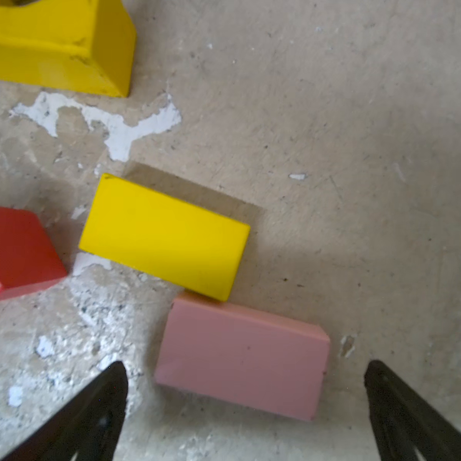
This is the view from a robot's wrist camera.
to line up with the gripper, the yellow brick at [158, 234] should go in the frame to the right.
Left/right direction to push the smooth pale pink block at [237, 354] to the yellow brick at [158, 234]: left.
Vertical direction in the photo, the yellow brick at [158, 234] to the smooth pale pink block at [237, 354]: down.
